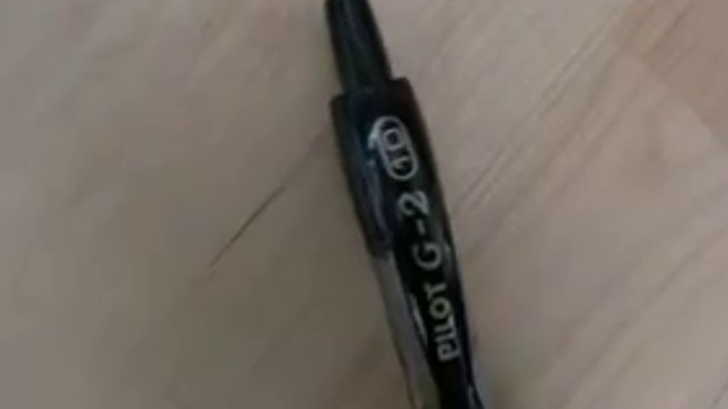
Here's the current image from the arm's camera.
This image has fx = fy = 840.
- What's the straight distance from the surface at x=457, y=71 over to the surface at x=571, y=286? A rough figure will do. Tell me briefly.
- The distance is about 3 cm.
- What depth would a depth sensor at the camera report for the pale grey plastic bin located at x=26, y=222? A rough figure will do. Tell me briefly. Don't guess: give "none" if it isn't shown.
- none
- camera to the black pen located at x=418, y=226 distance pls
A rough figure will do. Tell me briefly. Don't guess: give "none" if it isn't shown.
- Estimated at 9 cm.
